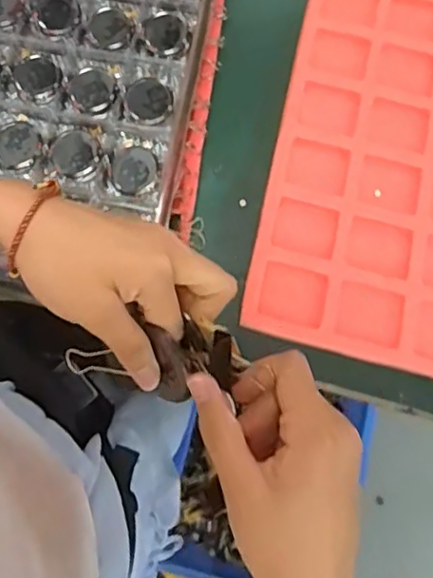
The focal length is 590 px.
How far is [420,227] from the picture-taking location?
0.64 metres

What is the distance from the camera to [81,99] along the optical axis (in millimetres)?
540

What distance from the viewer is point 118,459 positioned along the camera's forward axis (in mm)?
633

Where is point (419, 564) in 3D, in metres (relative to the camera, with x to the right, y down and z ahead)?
(0.450, 0.578, 1.535)

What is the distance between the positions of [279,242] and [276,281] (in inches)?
1.56

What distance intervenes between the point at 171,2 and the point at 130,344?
38.8 cm

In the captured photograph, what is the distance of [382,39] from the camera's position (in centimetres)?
65.0

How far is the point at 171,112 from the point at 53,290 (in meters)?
0.29

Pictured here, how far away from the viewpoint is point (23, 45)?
1.777 ft

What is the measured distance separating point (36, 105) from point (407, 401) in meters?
0.47

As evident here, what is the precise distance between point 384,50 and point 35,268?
52.5cm

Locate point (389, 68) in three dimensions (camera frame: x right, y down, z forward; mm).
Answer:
(201, -255, 648)

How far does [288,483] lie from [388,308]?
0.36m

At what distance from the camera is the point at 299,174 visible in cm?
62.9

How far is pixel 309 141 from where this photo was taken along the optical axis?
2.075 ft

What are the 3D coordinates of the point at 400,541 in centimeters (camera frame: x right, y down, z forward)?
(42.4, 55.0, 158.2)

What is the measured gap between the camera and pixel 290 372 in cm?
31.9

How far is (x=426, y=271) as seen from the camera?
633 millimetres
